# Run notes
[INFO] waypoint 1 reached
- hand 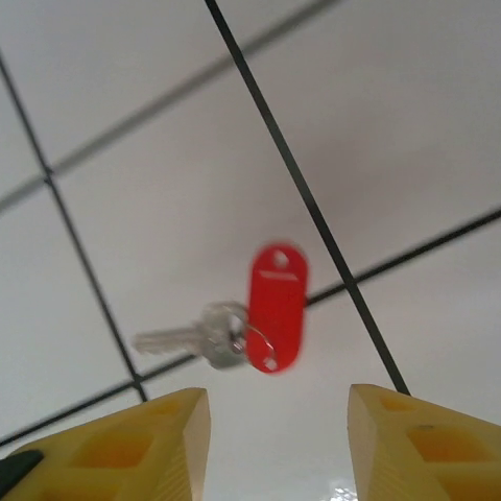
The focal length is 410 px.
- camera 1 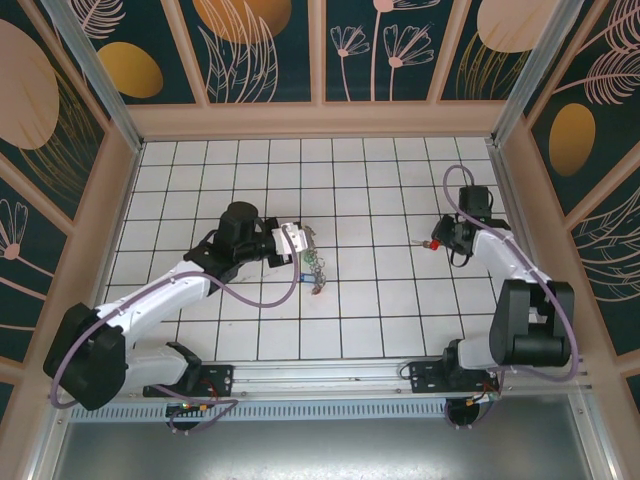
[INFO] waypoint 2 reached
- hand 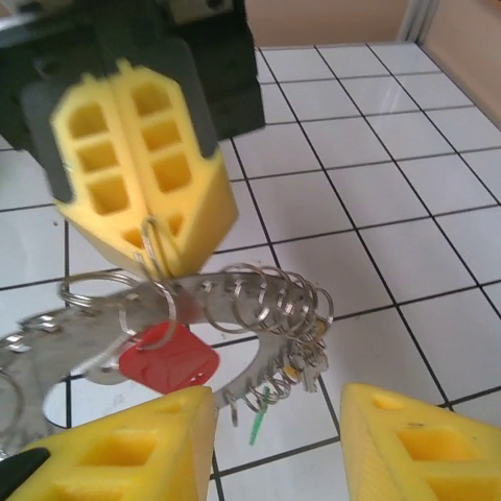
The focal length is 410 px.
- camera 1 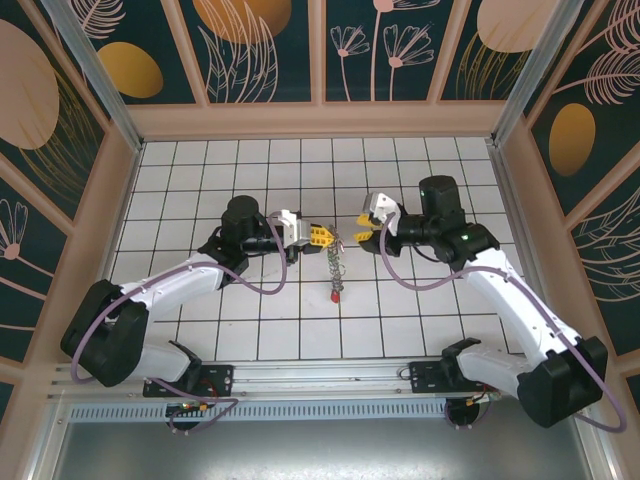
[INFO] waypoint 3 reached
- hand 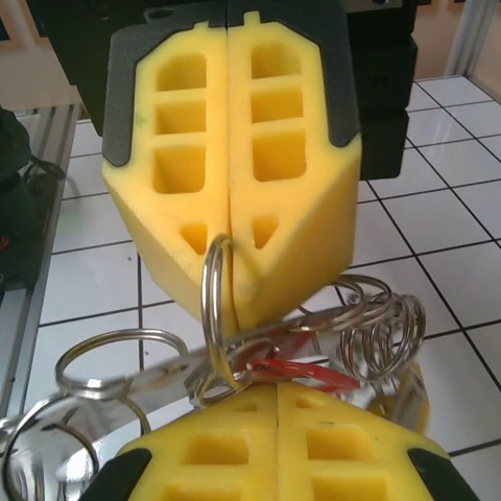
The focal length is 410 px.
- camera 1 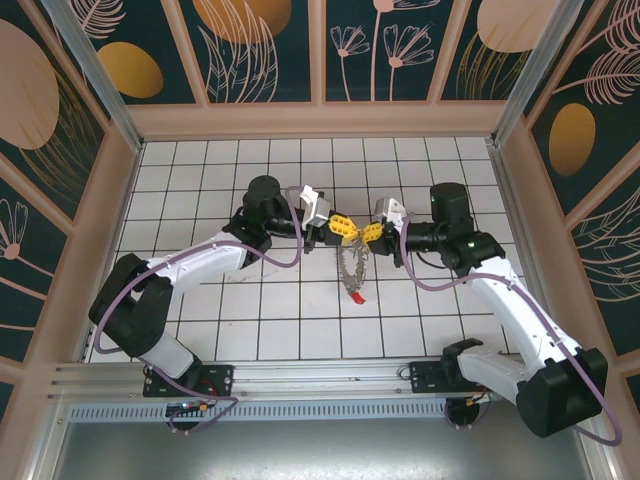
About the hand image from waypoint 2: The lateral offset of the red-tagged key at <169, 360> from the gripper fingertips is 3.2cm left.
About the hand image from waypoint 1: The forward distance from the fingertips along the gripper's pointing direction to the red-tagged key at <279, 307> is 6.3cm.
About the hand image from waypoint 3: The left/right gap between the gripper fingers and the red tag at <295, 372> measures 0.4cm right.
